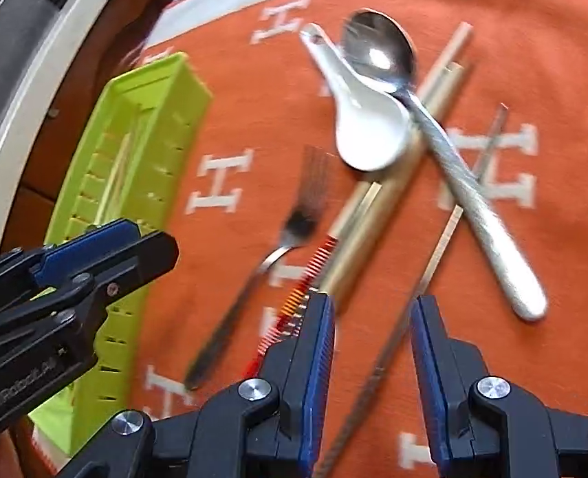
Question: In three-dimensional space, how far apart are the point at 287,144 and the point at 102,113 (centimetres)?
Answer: about 21 centimetres

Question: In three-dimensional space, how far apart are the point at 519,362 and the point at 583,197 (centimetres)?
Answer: about 8 centimetres

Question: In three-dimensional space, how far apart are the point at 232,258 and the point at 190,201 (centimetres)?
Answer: about 7 centimetres

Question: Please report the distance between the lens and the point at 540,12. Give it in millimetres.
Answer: about 186 millimetres

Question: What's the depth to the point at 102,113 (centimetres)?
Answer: about 35 centimetres

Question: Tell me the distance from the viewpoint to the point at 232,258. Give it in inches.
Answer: about 10 inches

